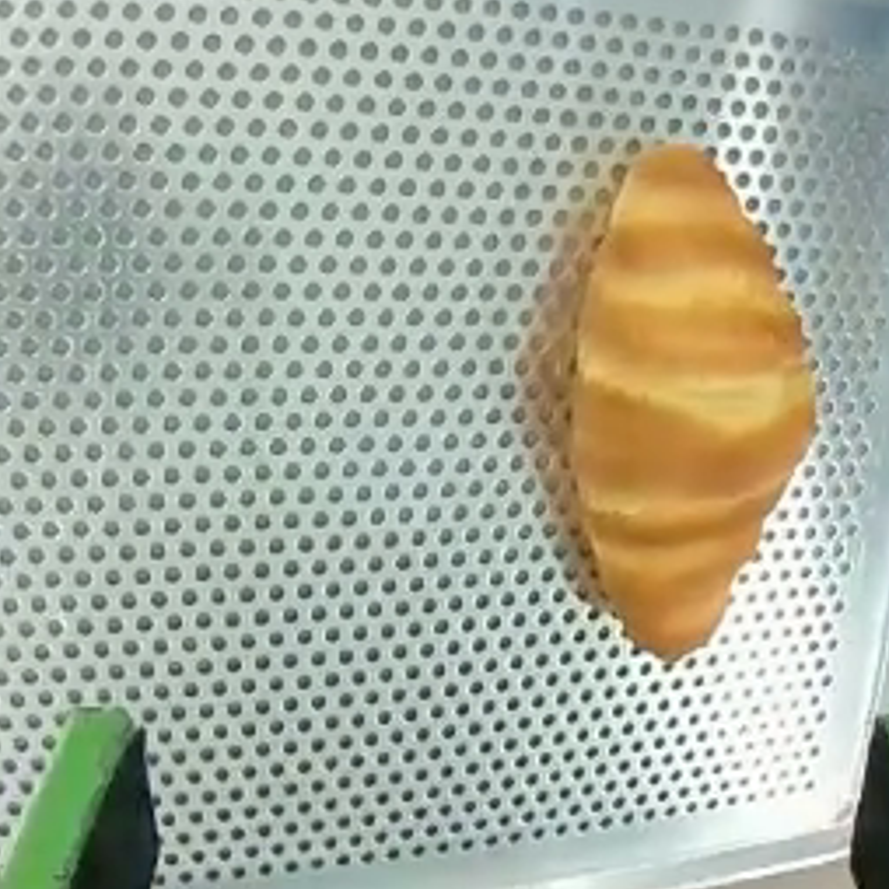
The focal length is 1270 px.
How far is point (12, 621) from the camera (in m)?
0.32
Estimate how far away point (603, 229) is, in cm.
35.2
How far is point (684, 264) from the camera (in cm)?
32.3
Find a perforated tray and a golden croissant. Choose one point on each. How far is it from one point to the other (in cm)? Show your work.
Perforated tray: pixel (75, 246), depth ≈ 30.4 cm
Golden croissant: pixel (691, 393), depth ≈ 32.1 cm
Gap in the image plane ≈ 15.9 cm
Depth gap = 32.1 - 30.4 = 1.7 cm
Straight-line distance = √(gap in the image plane² + depth gap²) = √(15.9² + 1.7²) = 16.0 cm
